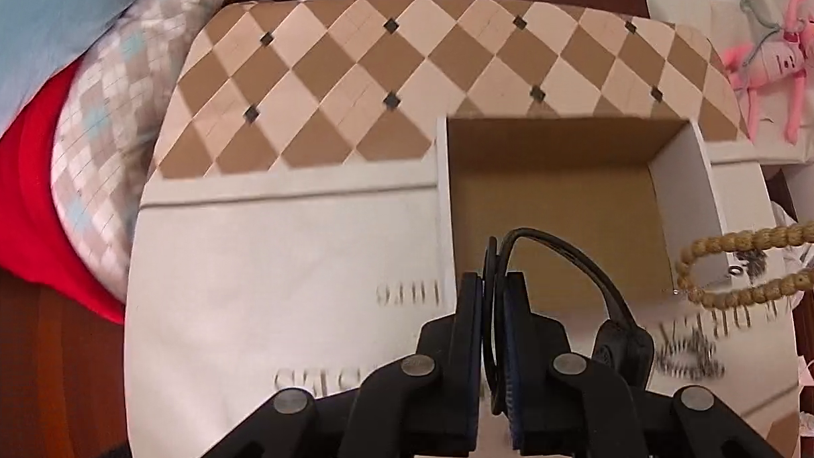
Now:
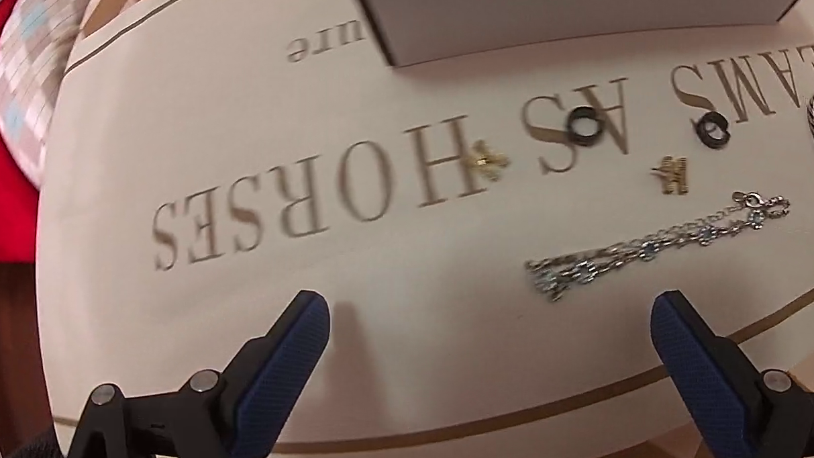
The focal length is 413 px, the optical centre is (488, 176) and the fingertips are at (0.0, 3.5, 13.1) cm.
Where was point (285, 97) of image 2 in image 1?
[376, 326]
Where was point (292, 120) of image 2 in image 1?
[382, 343]
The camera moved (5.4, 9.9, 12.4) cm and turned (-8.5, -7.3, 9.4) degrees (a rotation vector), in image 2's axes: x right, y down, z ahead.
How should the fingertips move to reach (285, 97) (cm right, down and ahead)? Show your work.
Match in image 1: (376, 326)
Lens distortion: too large to triangulate
Depth by eye ≈ 14.8 cm
Right of the camera ≈ -8.1 cm
Down from the camera ≈ -3.1 cm
From the fingertips = (right, down, depth) − fingertips = (-8.1, -3.1, 14.8) − (0.0, 3.5, 13.1) = (-8.1, -6.6, 1.7) cm
Between the fingers? no
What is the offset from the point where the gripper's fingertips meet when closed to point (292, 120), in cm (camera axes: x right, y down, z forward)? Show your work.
Match in image 1: (382, 343)
Lens distortion: large, but it has little effect on this depth
With the camera's turn undone = (382, 343) rotated by (8.5, 7.3, -9.4) degrees = (462, 283)
Shift in x = 462 − 292 = 170 px
Pixels from centre = 462 − 488 = -26 px
Depth = (focal length × move right − pixels from centre × move ahead) / shift = (413 × 5.4 − (-26) × 12.4) / 170 = (2230.2 − (-322.4)) / 170 = 2552.6 / 170 = 15.0 cm
Right of the camera ≈ -7.8 cm
Down from the camera ≈ -2.2 cm
From the fingertips = (right, down, depth) − fingertips = (-7.8, -2.2, 15.0) − (0.0, 3.5, 13.1) = (-7.8, -5.7, 1.9) cm
Between the fingers? no
